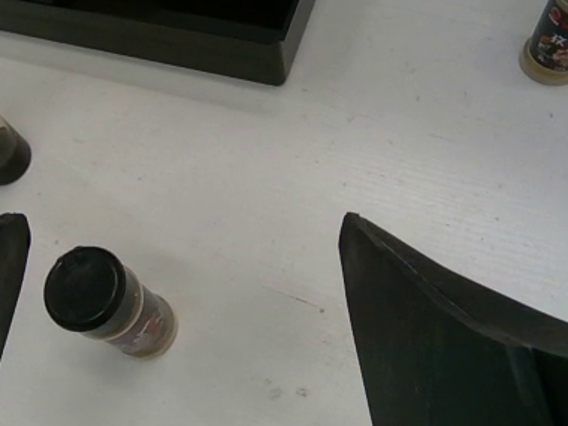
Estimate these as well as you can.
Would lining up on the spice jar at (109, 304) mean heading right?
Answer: no
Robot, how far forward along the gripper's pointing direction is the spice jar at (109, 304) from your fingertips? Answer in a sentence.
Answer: The gripper's remaining advance to be level with the spice jar at (109, 304) is 3.9 cm.
